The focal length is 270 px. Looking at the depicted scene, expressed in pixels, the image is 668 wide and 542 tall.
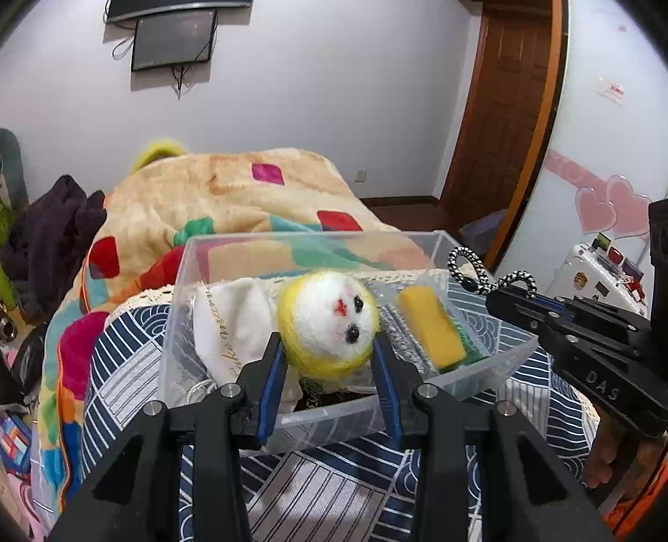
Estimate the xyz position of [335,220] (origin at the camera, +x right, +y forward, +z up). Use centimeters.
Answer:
(0.4, 56.8, 10.8)

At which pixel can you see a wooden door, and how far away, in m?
(501, 104), 1.414 m

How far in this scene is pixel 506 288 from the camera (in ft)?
0.47

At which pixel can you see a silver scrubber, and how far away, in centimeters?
[400,335], 16.7 centimeters

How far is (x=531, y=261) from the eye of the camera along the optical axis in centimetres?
106.3

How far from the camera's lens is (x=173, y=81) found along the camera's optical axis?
869mm

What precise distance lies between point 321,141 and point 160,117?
95.4 centimetres

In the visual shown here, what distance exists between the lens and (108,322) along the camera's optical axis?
0.643 ft

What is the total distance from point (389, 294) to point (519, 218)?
1282mm

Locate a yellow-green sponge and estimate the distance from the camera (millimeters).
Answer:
[433, 327], 178 millimeters

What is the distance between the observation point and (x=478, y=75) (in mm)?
1474

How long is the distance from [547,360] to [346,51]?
1669 millimetres

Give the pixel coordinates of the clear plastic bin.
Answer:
[313, 248]

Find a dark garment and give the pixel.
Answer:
(51, 226)

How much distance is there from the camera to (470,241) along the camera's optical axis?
161.3 centimetres

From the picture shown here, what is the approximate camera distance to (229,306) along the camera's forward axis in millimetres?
132

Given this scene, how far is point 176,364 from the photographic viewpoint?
0.11 meters

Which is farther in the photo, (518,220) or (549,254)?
(518,220)

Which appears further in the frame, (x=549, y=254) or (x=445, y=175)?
(x=445, y=175)

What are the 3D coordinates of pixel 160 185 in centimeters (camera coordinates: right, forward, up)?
(-41.6, 52.2, 20.5)

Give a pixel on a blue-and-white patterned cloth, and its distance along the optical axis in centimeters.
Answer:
(321,484), 12.9 centimeters

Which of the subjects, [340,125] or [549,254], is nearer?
[549,254]

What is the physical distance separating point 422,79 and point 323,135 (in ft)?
2.92
